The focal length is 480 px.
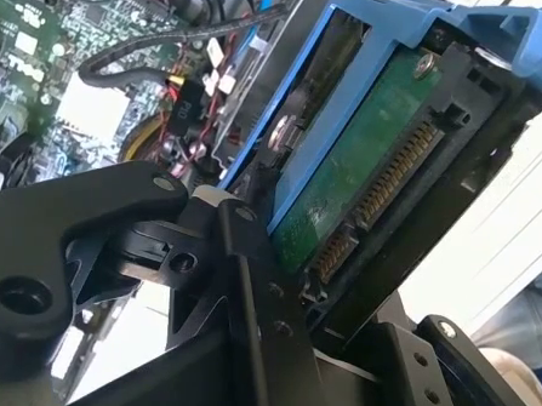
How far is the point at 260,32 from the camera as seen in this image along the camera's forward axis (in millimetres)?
273

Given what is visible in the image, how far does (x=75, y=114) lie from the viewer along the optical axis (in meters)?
0.378

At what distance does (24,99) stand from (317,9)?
0.264m

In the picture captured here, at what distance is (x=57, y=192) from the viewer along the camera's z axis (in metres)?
0.090

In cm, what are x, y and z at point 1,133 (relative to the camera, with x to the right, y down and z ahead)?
(-21.6, -5.5, 38.7)

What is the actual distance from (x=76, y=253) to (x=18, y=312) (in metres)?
0.026

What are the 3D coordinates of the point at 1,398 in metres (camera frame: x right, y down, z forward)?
(-0.037, 0.027, 0.064)

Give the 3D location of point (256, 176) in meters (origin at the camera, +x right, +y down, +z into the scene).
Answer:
(-0.005, -0.008, 0.153)

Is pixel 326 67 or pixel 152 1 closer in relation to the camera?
pixel 326 67

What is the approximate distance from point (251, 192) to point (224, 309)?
0.062 metres

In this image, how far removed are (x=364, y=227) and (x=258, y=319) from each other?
33 mm

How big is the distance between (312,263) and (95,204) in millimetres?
48

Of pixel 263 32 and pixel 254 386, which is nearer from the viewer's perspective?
pixel 254 386

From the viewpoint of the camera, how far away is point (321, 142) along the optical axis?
12.2 cm

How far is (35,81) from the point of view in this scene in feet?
1.218

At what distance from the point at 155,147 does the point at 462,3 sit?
0.698 ft

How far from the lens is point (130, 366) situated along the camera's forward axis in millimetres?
319

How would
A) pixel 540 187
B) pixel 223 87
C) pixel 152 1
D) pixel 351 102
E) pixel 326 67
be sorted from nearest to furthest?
pixel 351 102 → pixel 326 67 → pixel 223 87 → pixel 152 1 → pixel 540 187

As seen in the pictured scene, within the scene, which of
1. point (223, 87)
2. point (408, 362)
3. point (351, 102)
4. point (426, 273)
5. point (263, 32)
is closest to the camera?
point (408, 362)

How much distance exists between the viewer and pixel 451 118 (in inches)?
3.53

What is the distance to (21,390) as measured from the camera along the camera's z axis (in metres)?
0.066

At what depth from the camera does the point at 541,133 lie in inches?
16.11

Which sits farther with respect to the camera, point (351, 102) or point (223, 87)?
point (223, 87)
